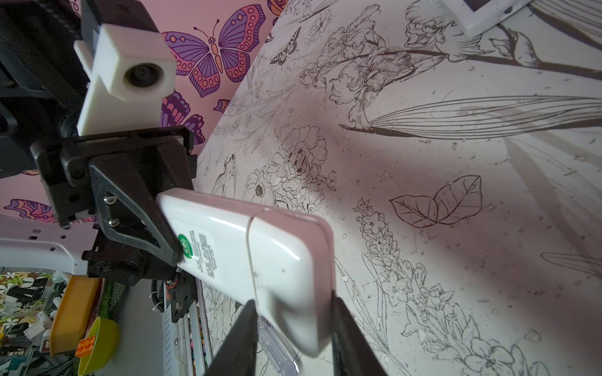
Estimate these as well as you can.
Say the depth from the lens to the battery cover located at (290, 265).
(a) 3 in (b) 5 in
a
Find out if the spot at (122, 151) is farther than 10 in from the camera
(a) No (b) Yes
a
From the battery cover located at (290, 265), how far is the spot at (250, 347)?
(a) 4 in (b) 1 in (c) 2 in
b
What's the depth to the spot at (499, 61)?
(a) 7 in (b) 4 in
a
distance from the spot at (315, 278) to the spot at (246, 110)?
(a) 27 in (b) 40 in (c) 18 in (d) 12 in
c
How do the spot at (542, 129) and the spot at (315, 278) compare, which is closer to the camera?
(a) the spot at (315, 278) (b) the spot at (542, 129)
a
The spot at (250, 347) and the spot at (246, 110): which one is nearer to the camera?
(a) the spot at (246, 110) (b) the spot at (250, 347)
b
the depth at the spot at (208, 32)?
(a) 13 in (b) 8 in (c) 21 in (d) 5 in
c
